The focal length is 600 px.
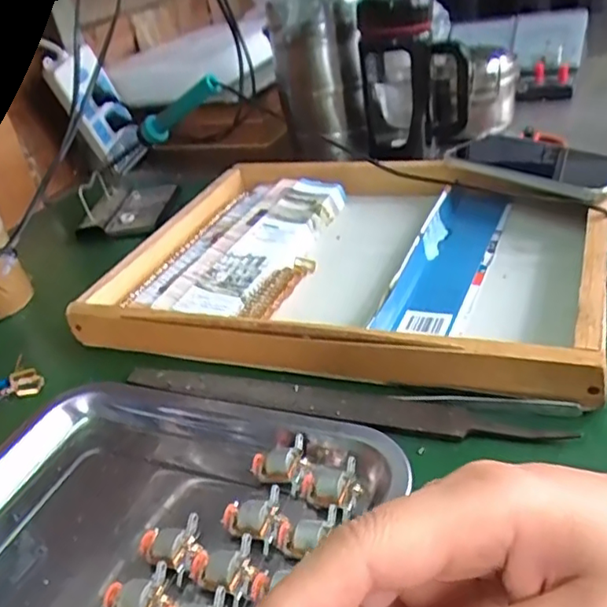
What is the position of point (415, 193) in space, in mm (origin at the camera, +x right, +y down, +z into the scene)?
(116, -114, 617)

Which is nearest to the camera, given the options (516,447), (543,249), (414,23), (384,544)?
(384,544)

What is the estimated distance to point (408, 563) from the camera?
5.41 inches

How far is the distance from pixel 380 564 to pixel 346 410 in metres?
0.243

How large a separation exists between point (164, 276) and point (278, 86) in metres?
0.424

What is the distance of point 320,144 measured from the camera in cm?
83.6

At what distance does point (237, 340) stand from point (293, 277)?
0.106m

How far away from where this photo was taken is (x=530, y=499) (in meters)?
0.147

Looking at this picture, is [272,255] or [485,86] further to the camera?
[485,86]

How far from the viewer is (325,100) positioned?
2.723 ft

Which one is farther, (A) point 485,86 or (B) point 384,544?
(A) point 485,86

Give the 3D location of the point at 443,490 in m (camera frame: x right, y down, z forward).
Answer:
(0.035, 0.047, 0.150)

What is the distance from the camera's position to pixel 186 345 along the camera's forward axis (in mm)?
454

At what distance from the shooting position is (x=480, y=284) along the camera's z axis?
472mm

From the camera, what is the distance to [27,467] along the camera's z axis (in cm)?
40.3

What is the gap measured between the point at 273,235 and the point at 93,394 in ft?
0.747

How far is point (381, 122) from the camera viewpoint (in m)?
0.791

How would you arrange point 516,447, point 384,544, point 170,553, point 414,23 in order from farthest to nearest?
1. point 414,23
2. point 516,447
3. point 170,553
4. point 384,544

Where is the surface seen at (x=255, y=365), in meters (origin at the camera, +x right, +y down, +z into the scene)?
(-0.035, 0.045, 0.436)

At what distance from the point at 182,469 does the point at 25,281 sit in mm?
332

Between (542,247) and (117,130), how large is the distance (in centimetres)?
62.1

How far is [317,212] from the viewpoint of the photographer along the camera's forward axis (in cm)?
60.5

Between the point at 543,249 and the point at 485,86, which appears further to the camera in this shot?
the point at 485,86
